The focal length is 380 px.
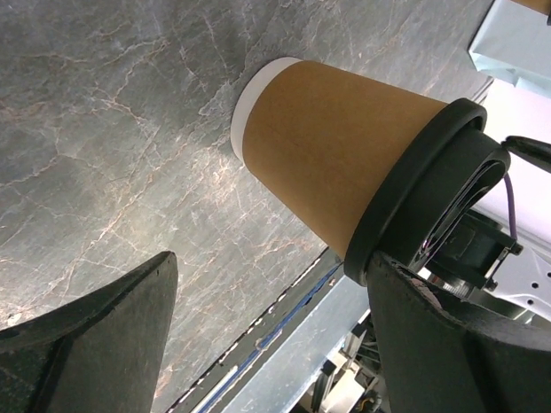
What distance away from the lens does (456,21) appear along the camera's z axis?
0.351m

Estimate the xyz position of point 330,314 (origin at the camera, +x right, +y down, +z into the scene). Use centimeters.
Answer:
(8.5, 16.7, 59.5)

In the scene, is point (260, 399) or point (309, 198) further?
point (260, 399)

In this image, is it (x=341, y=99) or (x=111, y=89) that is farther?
(x=341, y=99)

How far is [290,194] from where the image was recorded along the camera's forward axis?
6.57 inches

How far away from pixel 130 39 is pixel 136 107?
24 millimetres

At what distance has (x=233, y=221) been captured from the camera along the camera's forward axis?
237mm

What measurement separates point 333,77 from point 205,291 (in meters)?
0.161

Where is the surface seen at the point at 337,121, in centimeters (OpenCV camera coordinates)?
(2.4, -3.3, 14.9)

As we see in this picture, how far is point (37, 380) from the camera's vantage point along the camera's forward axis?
6.1 cm

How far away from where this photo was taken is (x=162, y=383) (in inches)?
11.11

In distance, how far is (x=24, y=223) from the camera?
0.431 feet

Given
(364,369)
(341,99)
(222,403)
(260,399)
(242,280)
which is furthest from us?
(364,369)

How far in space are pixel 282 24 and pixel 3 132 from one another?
0.124 meters

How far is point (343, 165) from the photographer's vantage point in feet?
0.467

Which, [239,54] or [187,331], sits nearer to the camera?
[239,54]

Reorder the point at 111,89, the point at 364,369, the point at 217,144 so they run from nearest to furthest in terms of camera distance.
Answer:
the point at 111,89 < the point at 217,144 < the point at 364,369

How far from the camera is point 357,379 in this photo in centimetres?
105.6

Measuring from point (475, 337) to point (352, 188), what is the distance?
0.255 ft

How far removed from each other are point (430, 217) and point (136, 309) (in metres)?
0.097

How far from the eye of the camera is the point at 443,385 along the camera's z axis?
0.080 metres

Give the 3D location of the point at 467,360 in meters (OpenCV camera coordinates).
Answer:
(0.035, 0.028, 0.070)

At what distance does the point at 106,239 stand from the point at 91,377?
95mm
